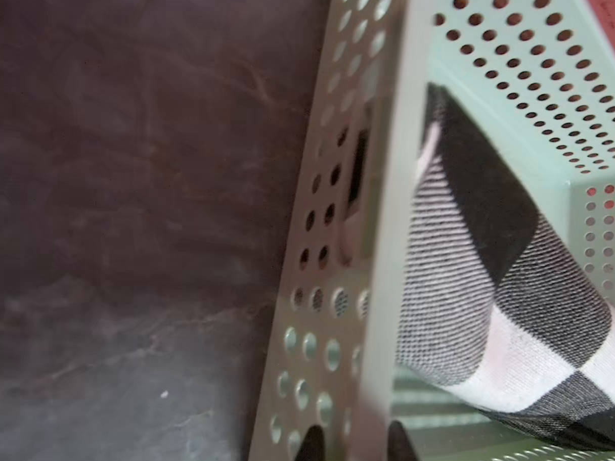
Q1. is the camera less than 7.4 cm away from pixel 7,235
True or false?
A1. False

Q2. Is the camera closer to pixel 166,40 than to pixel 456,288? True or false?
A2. False

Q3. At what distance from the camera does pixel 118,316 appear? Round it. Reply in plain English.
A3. The depth is 13 cm.

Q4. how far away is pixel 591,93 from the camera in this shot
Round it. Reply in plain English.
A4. That's 21 cm.

